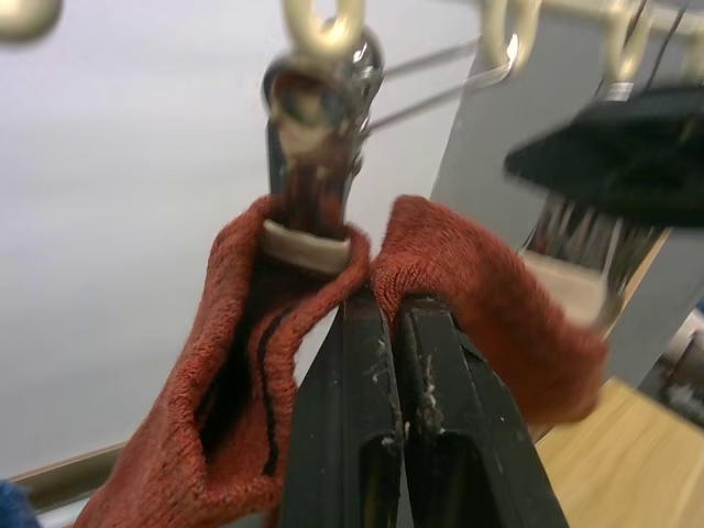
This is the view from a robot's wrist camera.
Input: What's the depth of pixel (530, 473) in this frame? (in mm) Answer in JSON.
Output: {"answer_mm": 56}
Input: What's the depth of pixel (466, 406) in this frame? (in mm) Answer in JSON.
Output: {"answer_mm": 62}
Input: Measured from the camera, is pixel (618, 424) farther than the rust-red sock at (220, 362)? Answer in JSON.
Output: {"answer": true}
Input: hey which is further back, pixel (509, 288) or pixel (675, 432)
Answer in JSON.
Output: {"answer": "pixel (675, 432)"}
Input: Estimate the distance between the camera and pixel (425, 465). (in mm) Answer in JSON.
Output: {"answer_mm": 61}
Input: Give the 3D distance separating pixel (618, 424) and the rust-red sock at (220, 362). (in mm) Answer in JSON.
Output: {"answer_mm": 409}
Input: Given 70 millimeters, is pixel (601, 353) nearer the camera than that? Answer in JSON.
Output: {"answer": false}
Input: What is the direct line distance between pixel (466, 406) and pixel (675, 432)? (in mm) Answer in JSON.
Output: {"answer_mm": 435}
